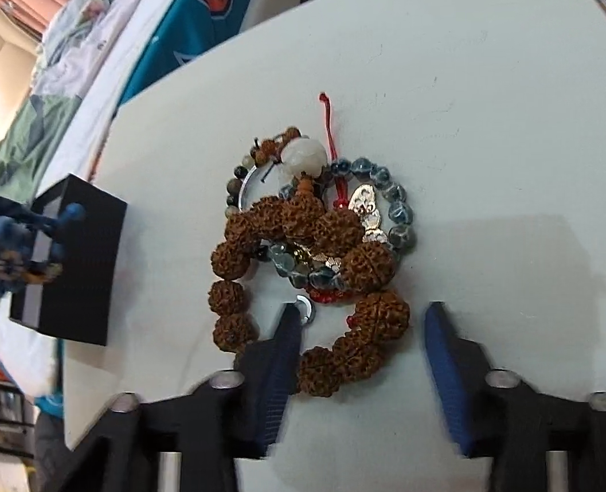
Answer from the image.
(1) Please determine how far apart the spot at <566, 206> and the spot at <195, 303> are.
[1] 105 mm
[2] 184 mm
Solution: 2
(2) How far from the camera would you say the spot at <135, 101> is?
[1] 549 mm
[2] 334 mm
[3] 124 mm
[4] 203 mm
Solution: 2
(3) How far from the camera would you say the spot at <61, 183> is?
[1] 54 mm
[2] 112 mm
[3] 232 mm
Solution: 3
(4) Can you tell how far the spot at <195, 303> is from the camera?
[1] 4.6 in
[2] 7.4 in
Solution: 2
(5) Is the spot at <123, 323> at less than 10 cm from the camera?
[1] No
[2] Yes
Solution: 1
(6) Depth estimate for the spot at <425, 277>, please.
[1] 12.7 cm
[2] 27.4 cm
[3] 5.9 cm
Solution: 1
